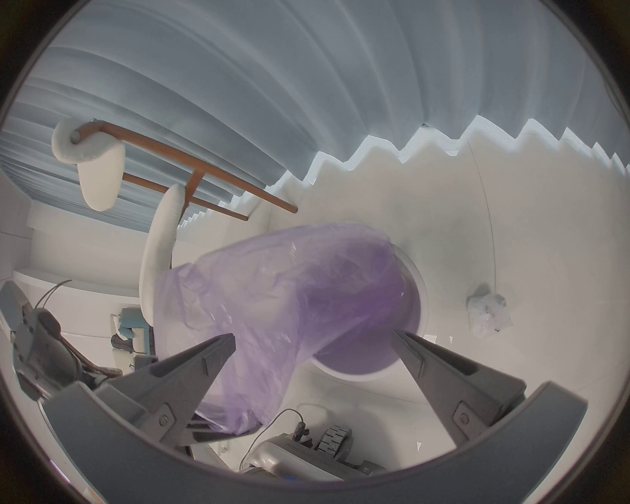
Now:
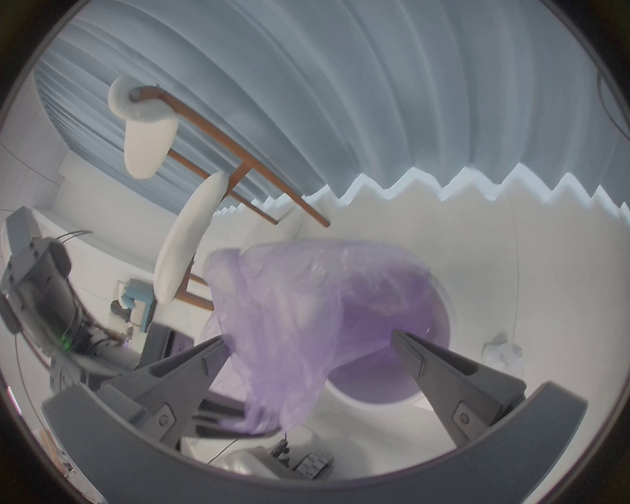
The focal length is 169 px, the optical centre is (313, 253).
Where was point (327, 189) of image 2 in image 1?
[289, 174]
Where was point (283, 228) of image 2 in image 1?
[254, 222]
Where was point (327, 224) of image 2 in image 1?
[295, 210]
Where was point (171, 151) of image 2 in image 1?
[126, 175]
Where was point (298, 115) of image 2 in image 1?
[241, 108]
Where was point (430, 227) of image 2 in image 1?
[395, 192]
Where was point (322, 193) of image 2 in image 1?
[284, 180]
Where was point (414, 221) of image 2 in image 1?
[378, 190]
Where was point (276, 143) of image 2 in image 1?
[226, 140]
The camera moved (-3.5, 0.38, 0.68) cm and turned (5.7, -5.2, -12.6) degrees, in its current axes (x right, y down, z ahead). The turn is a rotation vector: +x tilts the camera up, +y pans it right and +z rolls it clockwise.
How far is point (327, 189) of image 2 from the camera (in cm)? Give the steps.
Match in image 1: (289, 174)
Lens distortion: small
With the camera's turn undone = (289, 174) rotated by (-5.7, 5.2, 12.6) degrees = (320, 192)
Parallax in x = 320 - 327 = -7 px, too small to triangulate
Estimated depth ≈ 75.4 cm
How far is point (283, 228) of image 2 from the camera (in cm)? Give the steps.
Match in image 1: (254, 222)
Lens distortion: small
With the camera's turn undone = (254, 222) rotated by (-5.7, 5.2, 12.6) degrees = (277, 230)
Parallax in x = 277 - 283 = -6 px, too small to triangulate
Estimated depth ≈ 85.4 cm
